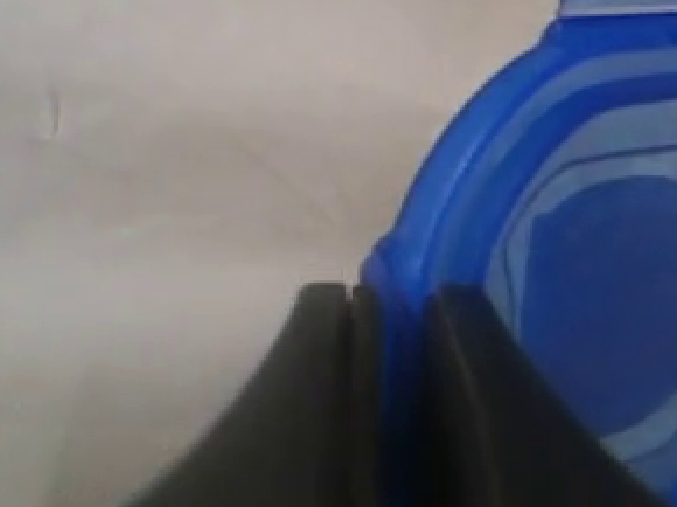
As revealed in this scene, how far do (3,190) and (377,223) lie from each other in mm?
154

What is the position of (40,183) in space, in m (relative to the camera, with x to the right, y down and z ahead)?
(-0.116, -0.028, 0.460)

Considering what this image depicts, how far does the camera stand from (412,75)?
486 millimetres

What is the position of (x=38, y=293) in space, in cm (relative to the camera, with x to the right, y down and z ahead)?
(-11.9, 1.5, 47.4)

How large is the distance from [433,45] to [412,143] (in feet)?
0.144

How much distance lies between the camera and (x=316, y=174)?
48.9 centimetres

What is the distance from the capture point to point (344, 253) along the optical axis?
0.504 m

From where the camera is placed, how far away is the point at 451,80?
492 millimetres

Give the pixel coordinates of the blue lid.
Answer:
[640, 255]

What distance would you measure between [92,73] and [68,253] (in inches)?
2.90

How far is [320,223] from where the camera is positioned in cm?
49.7

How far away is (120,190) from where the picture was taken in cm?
46.9

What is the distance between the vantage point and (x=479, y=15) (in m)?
0.485

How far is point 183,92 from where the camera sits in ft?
1.517
